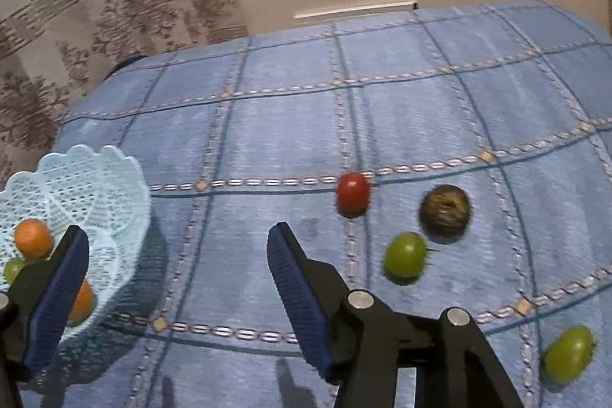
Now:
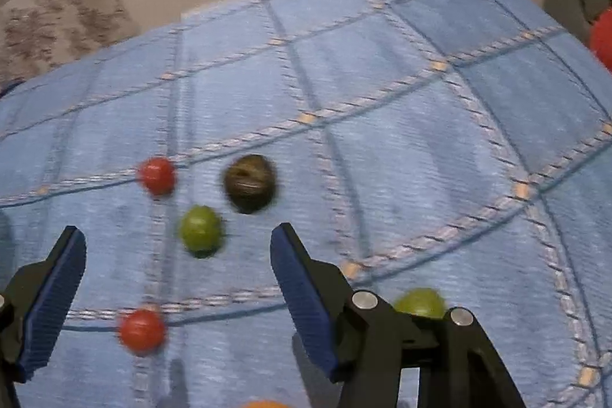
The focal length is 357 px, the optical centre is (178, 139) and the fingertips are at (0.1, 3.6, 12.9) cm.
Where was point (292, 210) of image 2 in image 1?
[480, 245]
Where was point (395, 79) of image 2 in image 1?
[553, 132]
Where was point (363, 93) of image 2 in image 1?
[529, 140]
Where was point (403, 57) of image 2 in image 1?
[557, 111]
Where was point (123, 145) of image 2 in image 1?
[300, 150]
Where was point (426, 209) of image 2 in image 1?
[576, 258]
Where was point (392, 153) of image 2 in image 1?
[554, 203]
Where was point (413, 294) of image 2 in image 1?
[568, 332]
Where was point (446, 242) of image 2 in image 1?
[587, 289]
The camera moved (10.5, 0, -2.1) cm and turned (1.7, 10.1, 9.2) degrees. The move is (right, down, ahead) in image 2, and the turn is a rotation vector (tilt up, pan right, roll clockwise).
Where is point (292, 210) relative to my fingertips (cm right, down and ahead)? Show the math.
In image 1: (480, 245)
Lens distortion: too large to triangulate
Depth by eye: about 21.8 cm
Right of the camera: about 7.4 cm
Down from the camera: about 4.6 cm
From the fingertips = (right, down, depth) - fingertips = (7.4, 4.6, 21.8) - (0.1, 3.6, 12.9) = (7.3, 1.0, 8.9) cm
Would the fingertips close on that exact spot? no
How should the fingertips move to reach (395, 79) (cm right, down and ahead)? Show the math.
In image 1: (553, 132)
Lens distortion: too large to triangulate
Depth by eye: about 24.7 cm
Right of the camera: about 17.6 cm
Down from the camera: about -4.8 cm
From the fingertips = (right, down, depth) - fingertips = (17.6, -4.8, 24.7) - (0.1, 3.6, 12.9) = (17.5, -8.4, 11.8) cm
Would the fingertips close on that exact spot? no
